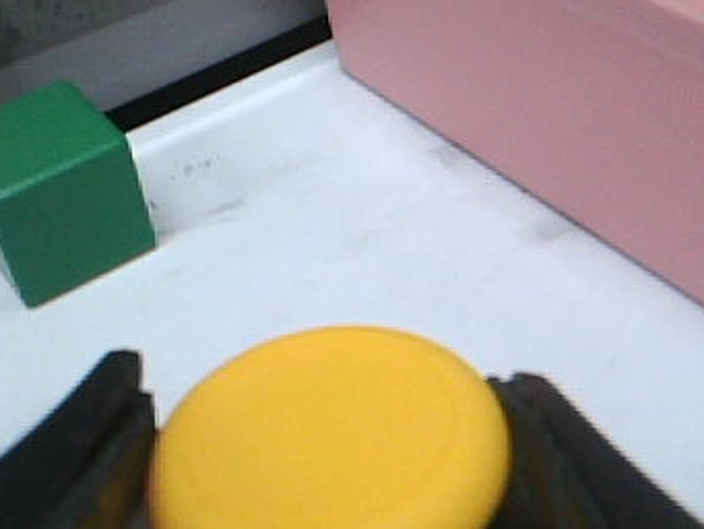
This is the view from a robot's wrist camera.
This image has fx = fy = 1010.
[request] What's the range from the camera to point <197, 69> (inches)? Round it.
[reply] ~16 in
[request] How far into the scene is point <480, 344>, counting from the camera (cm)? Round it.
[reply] ~31 cm
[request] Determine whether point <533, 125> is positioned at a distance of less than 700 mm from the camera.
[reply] Yes
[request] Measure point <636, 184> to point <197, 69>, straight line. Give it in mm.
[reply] ~191 mm
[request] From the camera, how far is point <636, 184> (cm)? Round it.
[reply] ~30 cm
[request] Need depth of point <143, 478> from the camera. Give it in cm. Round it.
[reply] ~11 cm
